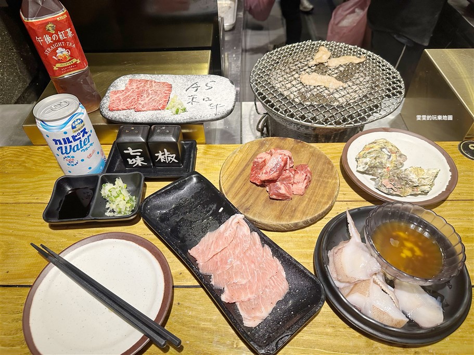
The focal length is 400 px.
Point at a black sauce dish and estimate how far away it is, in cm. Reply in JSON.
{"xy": [88, 198], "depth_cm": 53.6}
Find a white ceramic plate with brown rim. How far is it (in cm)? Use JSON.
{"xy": [414, 158], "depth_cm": 56.6}
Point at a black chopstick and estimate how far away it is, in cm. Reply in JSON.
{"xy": [112, 300], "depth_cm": 42.5}
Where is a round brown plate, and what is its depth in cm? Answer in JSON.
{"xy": [278, 208], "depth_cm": 51.5}
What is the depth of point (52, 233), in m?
0.52
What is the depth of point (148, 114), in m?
0.64
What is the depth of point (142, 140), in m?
0.55
